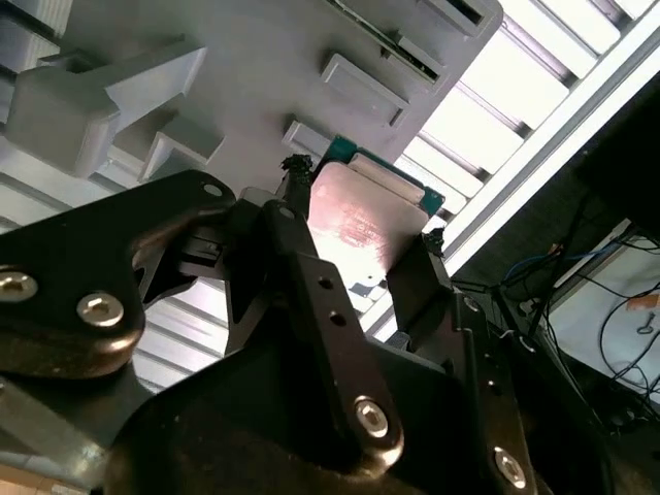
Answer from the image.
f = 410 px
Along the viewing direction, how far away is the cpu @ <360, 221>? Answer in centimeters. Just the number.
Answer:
14.2
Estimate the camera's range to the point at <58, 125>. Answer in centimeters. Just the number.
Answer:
13.5
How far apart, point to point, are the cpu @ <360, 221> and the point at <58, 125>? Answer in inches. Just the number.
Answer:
4.2
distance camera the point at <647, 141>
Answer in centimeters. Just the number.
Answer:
104.6
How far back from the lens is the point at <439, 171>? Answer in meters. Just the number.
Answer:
0.298
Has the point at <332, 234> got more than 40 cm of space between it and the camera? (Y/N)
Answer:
N
